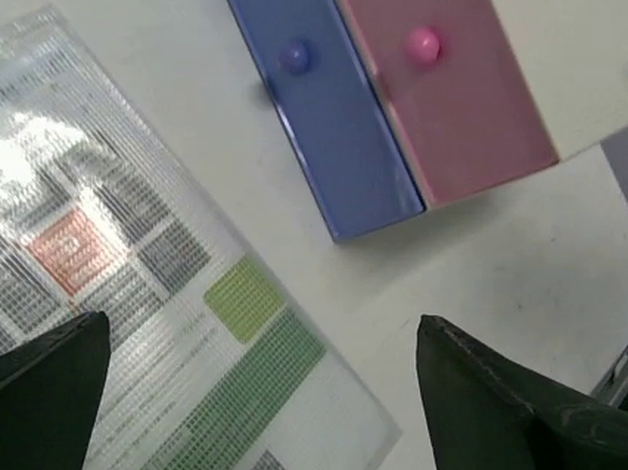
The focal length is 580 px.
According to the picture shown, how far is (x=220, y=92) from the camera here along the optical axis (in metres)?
0.359

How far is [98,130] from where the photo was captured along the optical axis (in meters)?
0.305

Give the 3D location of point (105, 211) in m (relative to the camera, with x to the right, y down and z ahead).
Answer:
(-0.109, -0.012, 0.296)

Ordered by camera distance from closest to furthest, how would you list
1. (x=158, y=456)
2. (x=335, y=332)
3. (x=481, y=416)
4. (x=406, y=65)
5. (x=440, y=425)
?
(x=481, y=416) < (x=440, y=425) < (x=158, y=456) < (x=406, y=65) < (x=335, y=332)

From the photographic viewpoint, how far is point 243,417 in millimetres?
311

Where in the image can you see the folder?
[117,346]

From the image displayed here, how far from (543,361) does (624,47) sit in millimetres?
259

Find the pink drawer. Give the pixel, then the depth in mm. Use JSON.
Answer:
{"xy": [432, 52], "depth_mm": 289}

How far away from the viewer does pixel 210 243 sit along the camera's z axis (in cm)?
32.7

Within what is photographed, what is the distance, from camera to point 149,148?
0.320 m

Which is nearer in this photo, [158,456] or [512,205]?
[158,456]

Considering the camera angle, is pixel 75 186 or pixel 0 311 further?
pixel 75 186

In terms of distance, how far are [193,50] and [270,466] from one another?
249mm

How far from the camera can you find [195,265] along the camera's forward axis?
12.50 inches

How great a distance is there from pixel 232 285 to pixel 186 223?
0.043 meters

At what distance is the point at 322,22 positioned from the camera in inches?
13.21

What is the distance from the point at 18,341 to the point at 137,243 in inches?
3.00

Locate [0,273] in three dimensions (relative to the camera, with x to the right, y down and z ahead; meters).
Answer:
(-0.146, 0.018, 0.260)

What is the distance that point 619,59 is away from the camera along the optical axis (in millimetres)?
314
